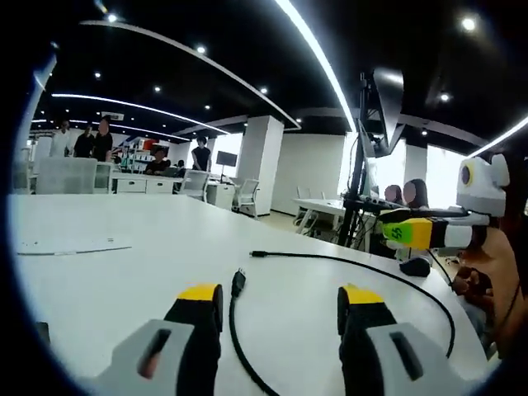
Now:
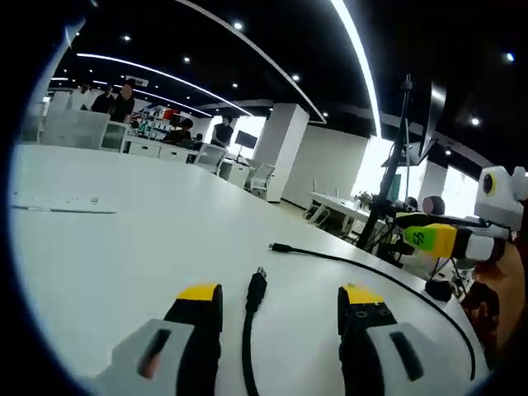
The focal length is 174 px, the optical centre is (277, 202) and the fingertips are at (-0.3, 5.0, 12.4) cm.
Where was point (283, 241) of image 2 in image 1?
[261, 248]
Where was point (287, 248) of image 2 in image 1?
[263, 253]
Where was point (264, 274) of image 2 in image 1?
[243, 272]
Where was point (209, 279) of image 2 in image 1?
[208, 283]
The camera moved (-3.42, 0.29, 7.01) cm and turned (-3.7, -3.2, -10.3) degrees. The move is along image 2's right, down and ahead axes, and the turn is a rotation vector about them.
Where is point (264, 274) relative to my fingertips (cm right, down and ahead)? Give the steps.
Same point in image 1: (243, 272)
Lens distortion: too large to triangulate
Depth by eye: about 16.5 cm
Right of the camera: about -1.3 cm
Down from the camera: about 7.2 cm
Offset = (right, down, depth) - fingertips = (-1.3, 7.2, 16.5) - (-0.3, 5.0, 12.4) = (-1.0, 2.2, 4.1) cm
Would closing now pinch that exact spot? no
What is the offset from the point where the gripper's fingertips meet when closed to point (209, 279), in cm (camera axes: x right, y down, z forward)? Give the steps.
Same point in image 1: (208, 283)
Lens distortion: too large to triangulate
Depth by eye: about 14.5 cm
Right of the camera: about -6.4 cm
Down from the camera: about 7.3 cm
Offset = (right, down, depth) - fingertips = (-6.4, 7.3, 14.5) - (-0.3, 5.0, 12.4) = (-6.1, 2.3, 2.1) cm
Would closing now pinch that exact spot? no
